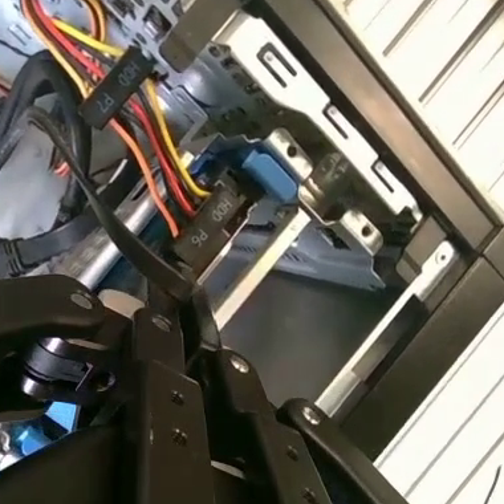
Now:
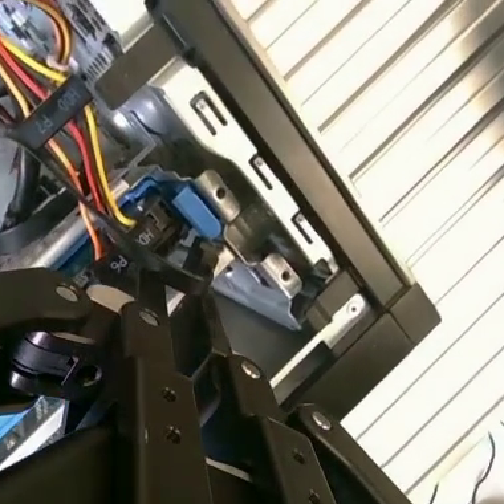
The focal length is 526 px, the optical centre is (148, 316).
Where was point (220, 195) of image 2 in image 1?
[291, 154]
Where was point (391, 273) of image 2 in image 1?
[480, 214]
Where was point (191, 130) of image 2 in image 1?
[261, 85]
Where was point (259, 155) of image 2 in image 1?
[332, 104]
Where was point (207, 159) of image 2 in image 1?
[279, 115]
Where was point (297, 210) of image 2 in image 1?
[376, 157]
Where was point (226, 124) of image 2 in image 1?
[295, 74]
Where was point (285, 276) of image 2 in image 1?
[365, 232]
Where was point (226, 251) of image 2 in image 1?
[300, 213]
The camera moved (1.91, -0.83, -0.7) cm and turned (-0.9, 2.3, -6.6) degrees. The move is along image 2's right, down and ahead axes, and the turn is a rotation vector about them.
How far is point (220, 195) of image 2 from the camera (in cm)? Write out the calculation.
Same point in image 1: (291, 154)
Lens distortion: small
Without the rotation = (291, 154) rotated by (0.9, -2.3, 6.6) degrees = (287, 163)
Shift in x = 287 - 220 = 67 px
Pixels from centre = 287 - 148 = 139 px
Depth = (focal length * move right - pixels from centre * move ahead) / shift = (526 * 1.91 - 139 * (-0.7)) / 67 = (1004.66 - (-97.3)) / 67 = 1101.96 / 67 = 16.4 cm
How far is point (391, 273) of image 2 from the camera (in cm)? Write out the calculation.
Same point in image 1: (480, 214)
Lens distortion: small
Without the rotation = (480, 214) rotated by (0.9, -2.3, 6.6) degrees = (462, 245)
Shift in x = 462 - 391 = 71 px
Pixels from centre = 462 - 148 = 314 px
Depth = (focal length * move right - pixels from centre * move ahead) / shift = (526 * 1.91 - 314 * (-0.7)) / 71 = (1004.66 - (-219.8)) / 71 = 1224.46 / 71 = 17.2 cm
